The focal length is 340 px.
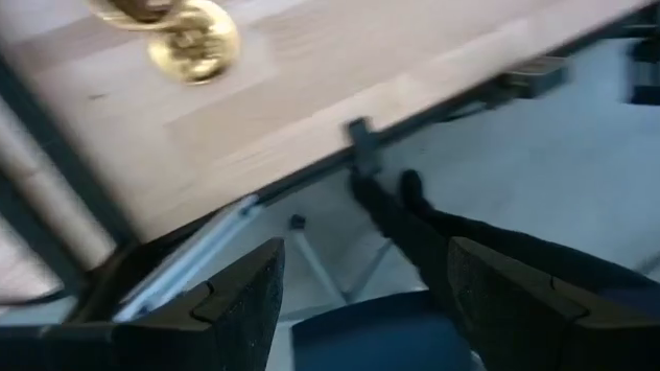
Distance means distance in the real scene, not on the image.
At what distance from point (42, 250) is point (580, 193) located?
1842mm

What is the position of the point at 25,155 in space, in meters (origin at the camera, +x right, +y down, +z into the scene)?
(-0.240, -0.024, 0.265)

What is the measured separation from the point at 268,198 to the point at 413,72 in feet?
0.640

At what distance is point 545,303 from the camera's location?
0.063 m

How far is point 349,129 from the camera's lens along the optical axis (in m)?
0.342

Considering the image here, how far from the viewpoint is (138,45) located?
27.9 centimetres

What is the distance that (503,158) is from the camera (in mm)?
1338

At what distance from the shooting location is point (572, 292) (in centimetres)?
6.7

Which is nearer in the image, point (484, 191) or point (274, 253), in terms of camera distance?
point (274, 253)

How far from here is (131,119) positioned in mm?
293

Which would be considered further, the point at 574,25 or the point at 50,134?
the point at 574,25

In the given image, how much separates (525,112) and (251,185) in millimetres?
1310

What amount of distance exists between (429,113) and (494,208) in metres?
1.196

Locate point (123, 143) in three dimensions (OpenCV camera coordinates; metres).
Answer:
(-0.182, -0.037, 0.297)

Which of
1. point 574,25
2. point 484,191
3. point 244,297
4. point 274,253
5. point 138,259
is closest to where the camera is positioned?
point 244,297

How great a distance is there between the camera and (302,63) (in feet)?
1.037

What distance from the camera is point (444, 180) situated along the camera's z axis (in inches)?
50.91

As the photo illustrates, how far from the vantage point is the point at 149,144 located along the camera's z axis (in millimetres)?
302

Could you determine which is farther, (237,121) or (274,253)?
(237,121)

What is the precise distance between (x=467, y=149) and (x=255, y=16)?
1151 mm

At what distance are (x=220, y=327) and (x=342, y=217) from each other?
1.084 metres

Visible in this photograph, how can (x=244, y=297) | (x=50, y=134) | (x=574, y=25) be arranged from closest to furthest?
(x=244, y=297) < (x=50, y=134) < (x=574, y=25)

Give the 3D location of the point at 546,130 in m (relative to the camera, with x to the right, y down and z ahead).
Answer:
(0.876, -0.223, 1.352)
